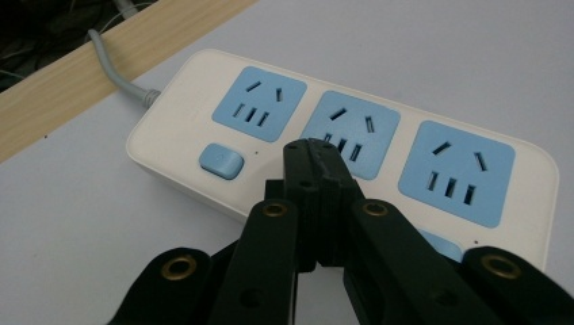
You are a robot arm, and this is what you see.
Prompt: If the power strip is towed to the left on screen, is it being pulled toward the blue button @ column 222, row 163?
Response: Yes

Prompt: Put a dot at the midpoint of the blue button @ column 222, row 163 and the power strip: is the blue button @ column 222, row 163 to the dot's right or left?
Response: Left

